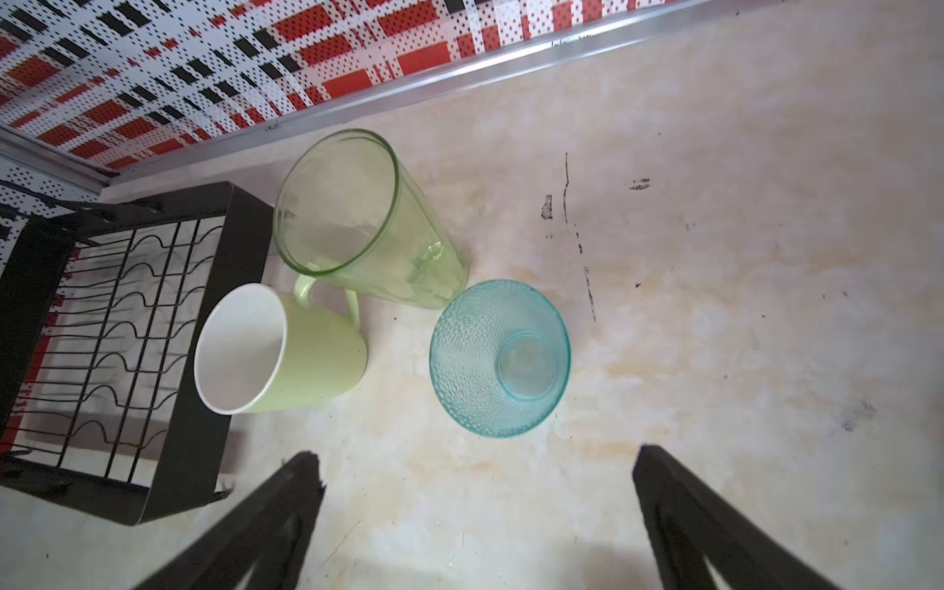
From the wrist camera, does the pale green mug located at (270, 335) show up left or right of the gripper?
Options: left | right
left
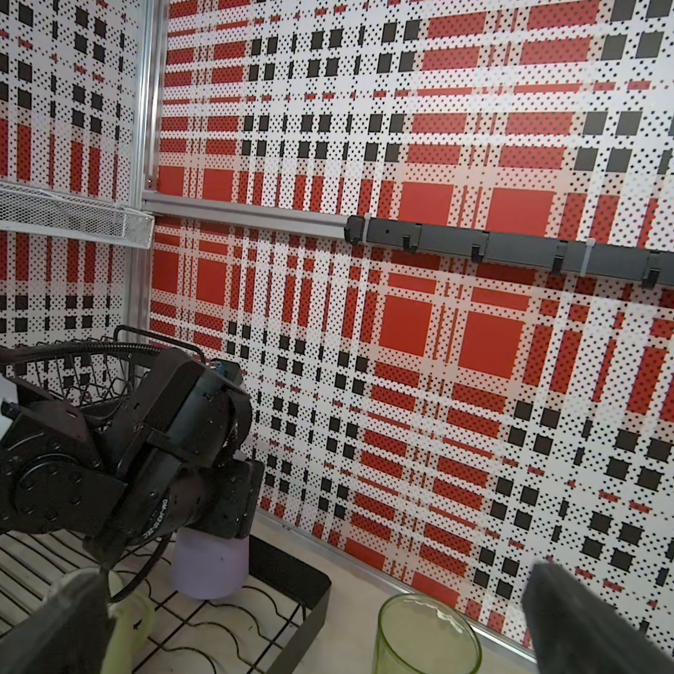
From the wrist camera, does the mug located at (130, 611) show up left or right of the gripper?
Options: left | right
left
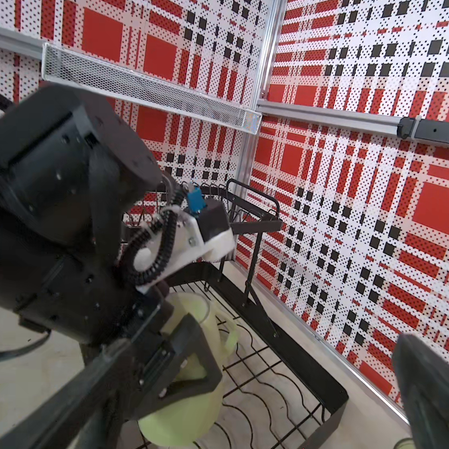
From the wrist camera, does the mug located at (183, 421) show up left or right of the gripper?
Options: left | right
left
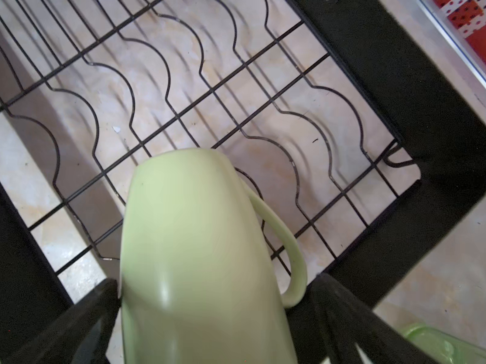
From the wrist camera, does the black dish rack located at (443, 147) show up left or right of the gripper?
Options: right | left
right
